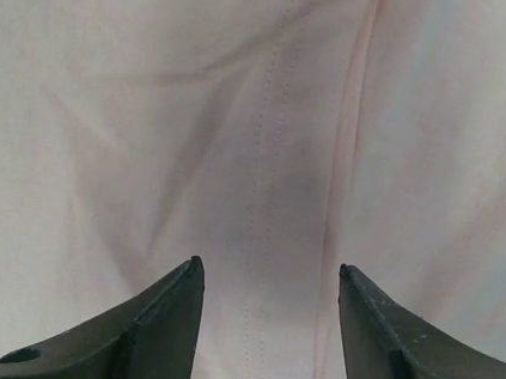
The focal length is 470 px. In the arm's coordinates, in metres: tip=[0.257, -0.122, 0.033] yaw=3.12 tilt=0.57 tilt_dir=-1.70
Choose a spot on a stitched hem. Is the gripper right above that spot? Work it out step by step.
Stitched hem: at (267, 191)
Spot straight below the gripper: (268, 245)
Offset right in the image ~ 0.000 m
Offset up in the image ~ 0.021 m
Image right, in the arm's axes = (cos(yaw), sin(yaw)) = (cos(3.12), sin(3.12)) = (-1.000, 0.022)
Image up, in the arm's axes = (-sin(yaw), cos(yaw)) = (-0.022, -1.000)
Move = offset right * image right + offset up * image up = 0.000 * (-1.000, 0.022) + 0.021 * (-0.022, -1.000) = (0.000, -0.021) m
Target = tip + move = (0.257, -0.122) + (0.000, -0.021) = (0.257, -0.143) m
Length of the move = sqrt(0.000**2 + (-0.021)**2) = 0.021 m
Lined up (within 0.02 m)? 0.021 >= 0.02, so no
